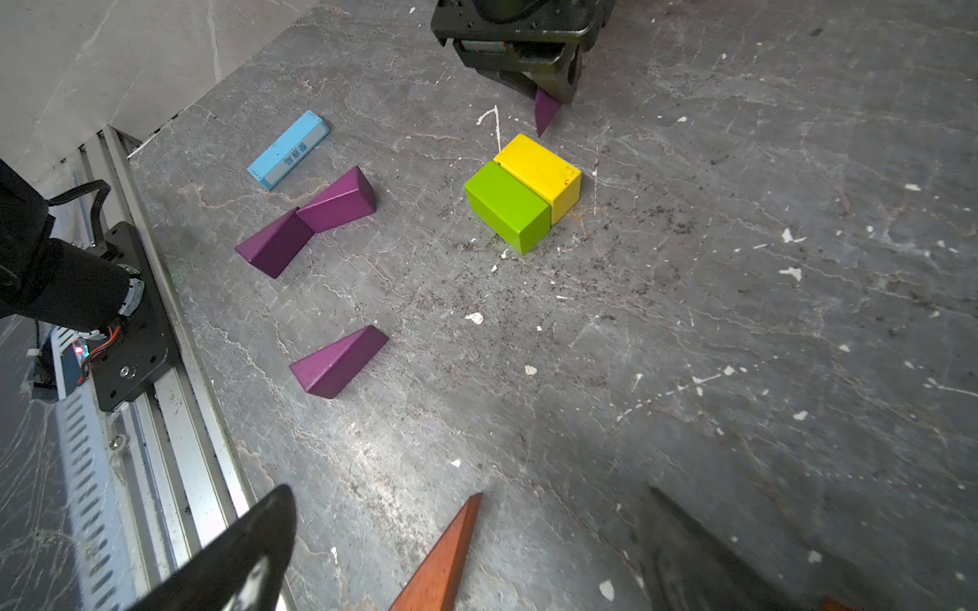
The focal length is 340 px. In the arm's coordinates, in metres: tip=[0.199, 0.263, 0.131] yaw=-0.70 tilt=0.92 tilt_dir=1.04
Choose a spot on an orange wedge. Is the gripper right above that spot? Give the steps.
Orange wedge: at (444, 555)
Where the gripper would land: (515, 488)
Gap right in the picture ≈ -0.033 m
Gap up in the picture ≈ -0.028 m
Picture right, in the arm's axes = (cos(yaw), sin(yaw)) = (cos(-0.70), sin(-0.70)) = (0.765, -0.644)
Picture up, in the arm's axes = (-sin(yaw), cos(yaw)) = (0.644, 0.765)
Move = gap right × picture right + gap up × picture up = -0.033 × (0.765, -0.644) + (-0.028) × (0.644, 0.765) = (-0.043, 0.000) m
Target = tip + move = (0.199, 0.263) + (-0.043, 0.000) = (0.156, 0.263) m
Distance to move = √((-0.043)² + 0.000²) = 0.043 m
Lined up (within 0.02 m)? 0.043 ≥ 0.02, so no
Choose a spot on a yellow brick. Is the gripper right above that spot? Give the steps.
Yellow brick: at (539, 166)
Where the gripper would land: (515, 488)
Gap right in the picture ≈ 0.029 m
Gap up in the picture ≈ 0.193 m
Picture right, in the arm's axes = (cos(yaw), sin(yaw)) = (cos(-0.70), sin(-0.70)) = (0.765, -0.644)
Picture up, in the arm's axes = (-sin(yaw), cos(yaw)) = (0.644, 0.765)
Move = gap right × picture right + gap up × picture up = 0.029 × (0.765, -0.644) + 0.193 × (0.644, 0.765) = (0.146, 0.129) m
Target = tip + move = (0.199, 0.263) + (0.146, 0.129) = (0.345, 0.392) m
Distance to move = √(0.146² + 0.129²) = 0.195 m
Lined up (within 0.02 m)? 0.195 ≥ 0.02, so no
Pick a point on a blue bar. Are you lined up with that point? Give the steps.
Blue bar: at (287, 149)
Where the gripper would land: (515, 488)
Gap right in the picture ≈ -0.211 m
Gap up in the picture ≈ 0.276 m
Picture right, in the arm's axes = (cos(yaw), sin(yaw)) = (cos(-0.70), sin(-0.70)) = (0.765, -0.644)
Picture up, in the arm's axes = (-sin(yaw), cos(yaw)) = (0.644, 0.765)
Move = gap right × picture right + gap up × picture up = -0.211 × (0.765, -0.644) + 0.276 × (0.644, 0.765) = (0.016, 0.347) m
Target = tip + move = (0.199, 0.263) + (0.016, 0.347) = (0.215, 0.610) m
Distance to move = √(0.016² + 0.347²) = 0.347 m
Lined up (within 0.02 m)? 0.347 ≥ 0.02, so no
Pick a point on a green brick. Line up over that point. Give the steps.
Green brick: at (509, 206)
Where the gripper would land: (515, 488)
Gap right in the picture ≈ 0.006 m
Gap up in the picture ≈ 0.165 m
Picture right, in the arm's axes = (cos(yaw), sin(yaw)) = (cos(-0.70), sin(-0.70)) = (0.765, -0.644)
Picture up, in the arm's axes = (-sin(yaw), cos(yaw)) = (0.644, 0.765)
Move = gap right × picture right + gap up × picture up = 0.006 × (0.765, -0.644) + 0.165 × (0.644, 0.765) = (0.111, 0.122) m
Target = tip + move = (0.199, 0.263) + (0.111, 0.122) = (0.310, 0.385) m
Distance to move = √(0.111² + 0.122²) = 0.165 m
Already lined up (within 0.02 m)? 0.165 ≥ 0.02, so no
